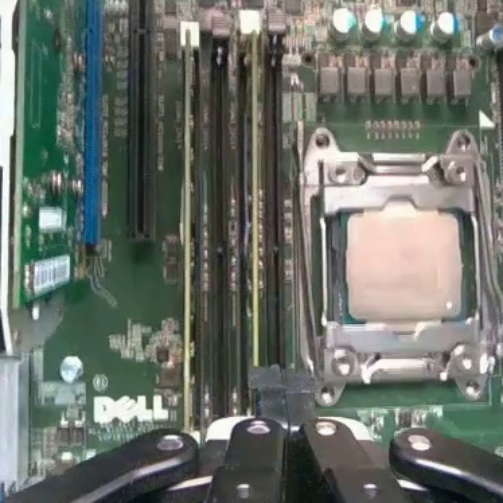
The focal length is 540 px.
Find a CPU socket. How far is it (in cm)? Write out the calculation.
Location: (401, 300)
Edges: (395, 153), (403, 381)
Size in the image = sqrt((403 - 395)^2 + (381 - 153)^2) = 228 px
True size ≈ 8.4 cm
Distance = focal length * true size / size in the image = 540 * 8.4 / 228 = 19.9 cm
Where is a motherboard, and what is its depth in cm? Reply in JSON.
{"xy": [191, 153], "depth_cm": 19.8}
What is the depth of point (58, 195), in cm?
15.3
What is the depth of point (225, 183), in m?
0.198
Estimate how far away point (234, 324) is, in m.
0.195
